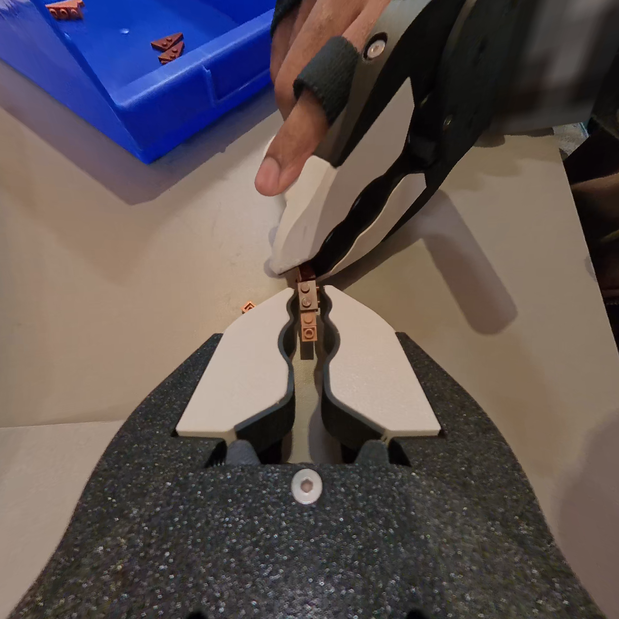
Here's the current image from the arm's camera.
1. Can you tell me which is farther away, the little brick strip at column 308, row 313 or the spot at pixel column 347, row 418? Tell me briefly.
The little brick strip at column 308, row 313 is the more distant one.
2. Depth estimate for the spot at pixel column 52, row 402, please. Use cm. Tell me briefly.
That's 13.2 centimetres.
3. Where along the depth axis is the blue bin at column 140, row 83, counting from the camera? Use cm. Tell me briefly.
Depth: 14.7 centimetres.
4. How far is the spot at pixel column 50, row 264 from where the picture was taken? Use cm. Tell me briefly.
The spot at pixel column 50, row 264 sits about 15.7 centimetres away.
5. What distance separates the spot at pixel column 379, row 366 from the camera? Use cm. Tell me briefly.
Somewhere near 8.1 centimetres.
